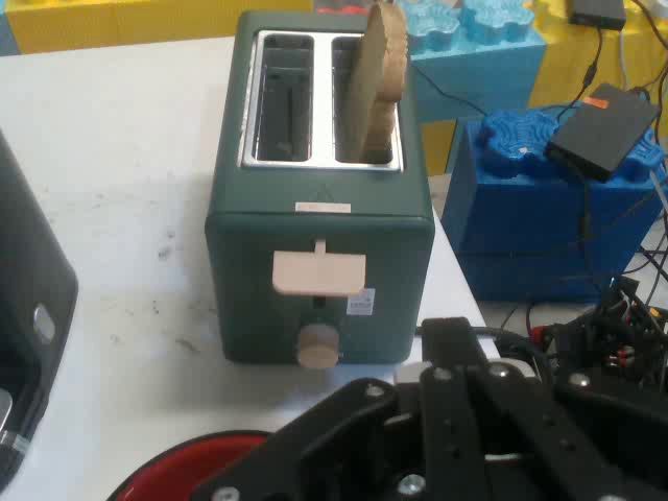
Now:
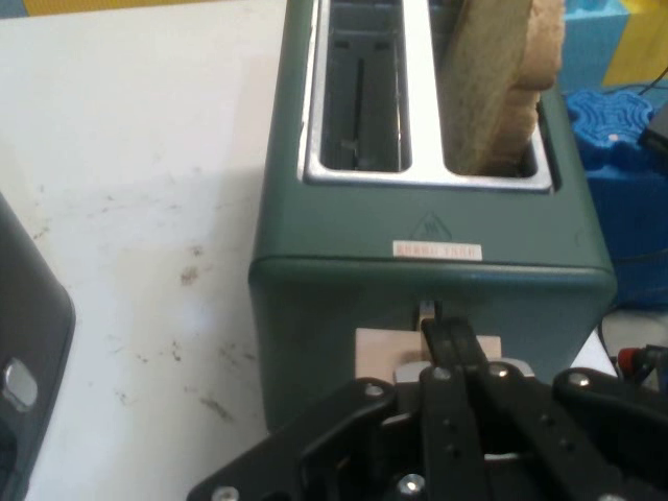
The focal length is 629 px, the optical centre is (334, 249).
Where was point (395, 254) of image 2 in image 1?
[296, 209]
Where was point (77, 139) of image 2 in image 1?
[73, 151]
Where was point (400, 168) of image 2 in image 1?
[307, 160]
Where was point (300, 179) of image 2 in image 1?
[238, 166]
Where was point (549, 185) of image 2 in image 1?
[400, 166]
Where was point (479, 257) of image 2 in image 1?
[349, 211]
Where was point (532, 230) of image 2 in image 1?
[385, 195]
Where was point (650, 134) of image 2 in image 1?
[553, 146]
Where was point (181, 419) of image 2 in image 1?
[160, 353]
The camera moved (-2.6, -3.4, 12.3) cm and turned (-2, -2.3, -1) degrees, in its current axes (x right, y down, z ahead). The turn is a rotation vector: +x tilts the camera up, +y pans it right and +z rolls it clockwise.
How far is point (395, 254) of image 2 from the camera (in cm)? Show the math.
Same point in image 1: (296, 209)
Lens distortion: small
Corrected for the turn = (296, 209) rotated by (2, 2.3, 1) degrees = (322, 187)
Disparity in x = 322 - 395 = -73 px
Pixels from centre = 322 - 334 = -12 px
Depth = (focal length * move right - pixels from centre * move ahead) / disparity = (629 * (-2.6) - (-12) * 12.3) / (-73) = (-1635.4 - (-147.6)) / (-73) = -1487.8 / (-73) = 20.4 cm
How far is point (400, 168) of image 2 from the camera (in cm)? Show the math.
Same point in image 1: (307, 160)
Lens distortion: small
Corrected for the turn = (307, 160) rotated by (2, 2.3, 1) degrees = (334, 137)
Disparity in x = 334 - 400 = -66 px
Pixels from centre = 334 - 334 = 0 px
Depth = (focal length * move right - pixels from centre * move ahead) / disparity = (629 * (-2.6) - 0 * 12.3) / (-66) = (-1635.4 - 0) / (-66) = -1635.4 / (-66) = 24.8 cm
